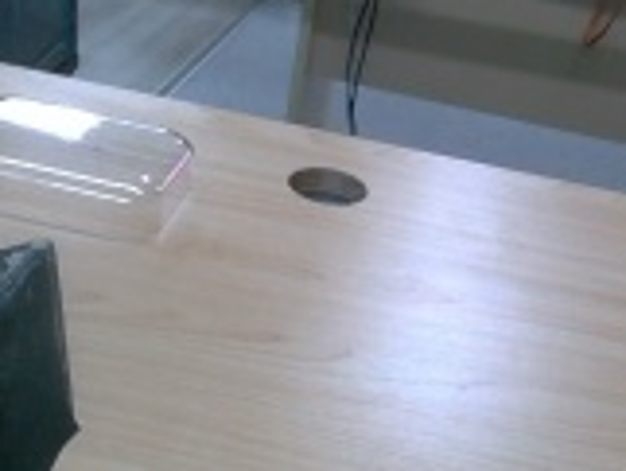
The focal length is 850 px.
The straight-line distance between the surface at <270, 379> and the table located at <449, 379> is 0.079 m.
The straight-line distance between the surface at <149, 410> and the surface at <274, 340> is 0.070 m.
The straight-line distance between the surface at <122, 465> and the surface at <64, 114> is 0.271 m.
